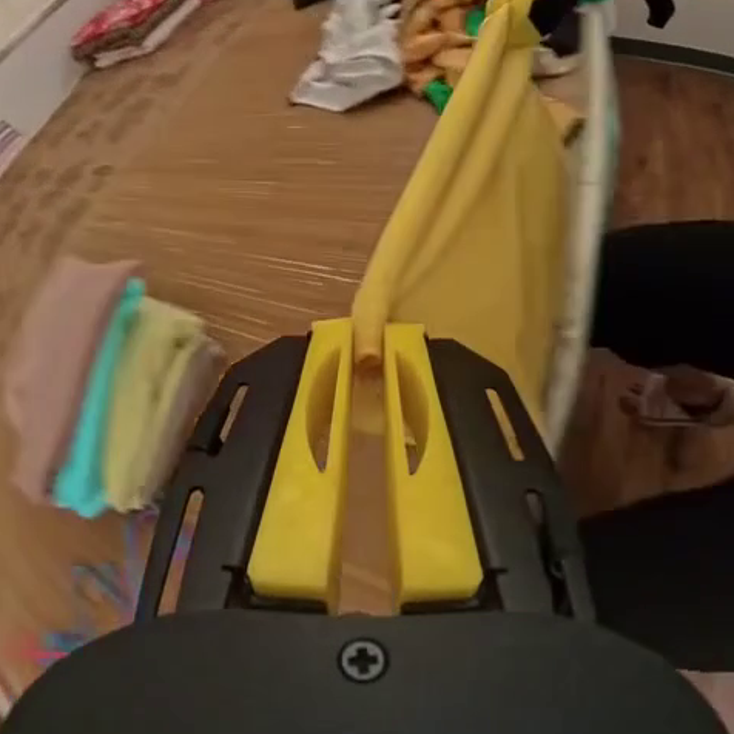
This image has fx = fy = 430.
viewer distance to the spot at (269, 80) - 78 cm
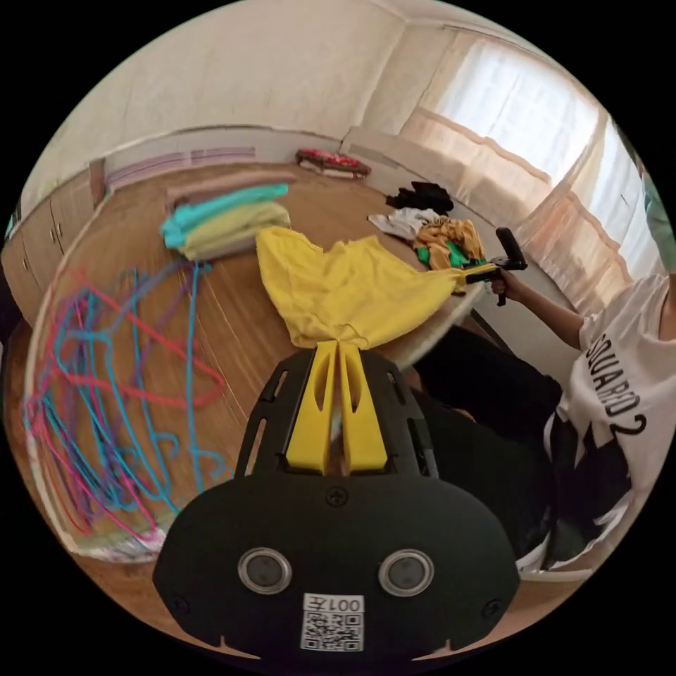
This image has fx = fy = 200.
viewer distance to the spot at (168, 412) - 18 cm
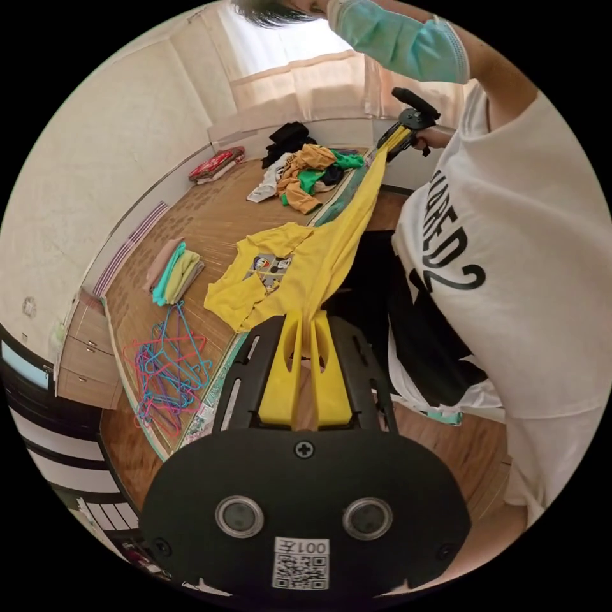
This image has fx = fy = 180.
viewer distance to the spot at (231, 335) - 53 cm
